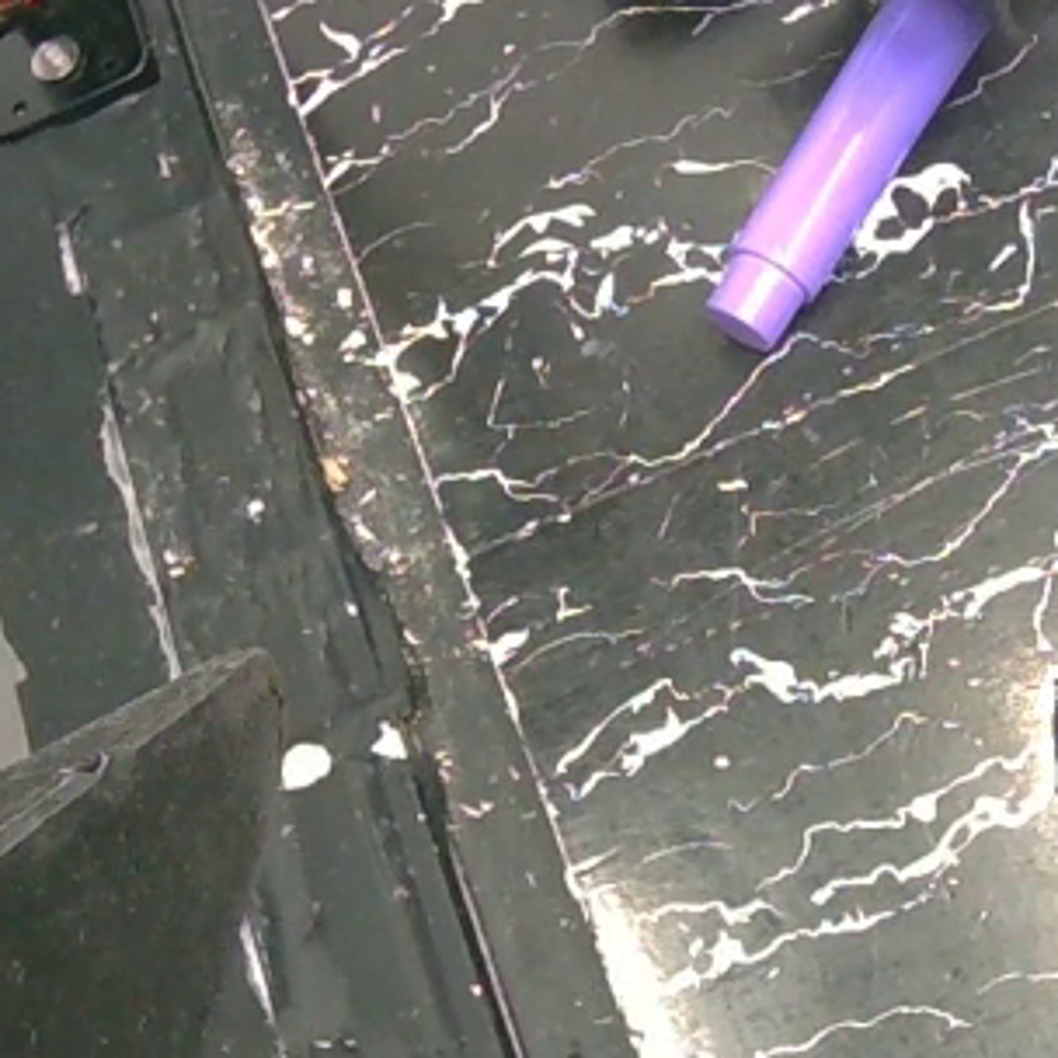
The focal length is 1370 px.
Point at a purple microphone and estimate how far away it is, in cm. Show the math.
Location: (917, 50)
Opposite edges: (804, 130), (889, 184)
Size in the image = √((889 − 804)² + (184 − 130)²) = 101 px
Actual size ≈ 3.2 cm
Distance from the camera = focal length × actual size / size in the image = 1370 × 3.2 / 101 = 43.4 cm
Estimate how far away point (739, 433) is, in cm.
43.6
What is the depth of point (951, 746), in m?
0.393
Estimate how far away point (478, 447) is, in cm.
45.2
